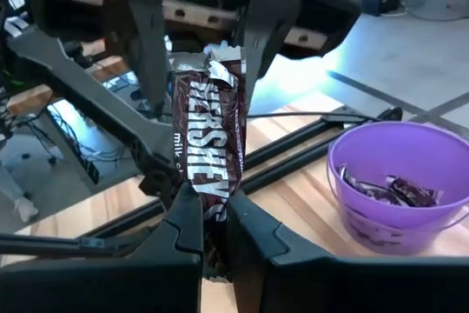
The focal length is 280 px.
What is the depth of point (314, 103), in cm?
63.7
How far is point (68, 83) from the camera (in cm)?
37.4
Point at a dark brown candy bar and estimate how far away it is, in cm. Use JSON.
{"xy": [208, 75], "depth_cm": 9.9}
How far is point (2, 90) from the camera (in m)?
1.477
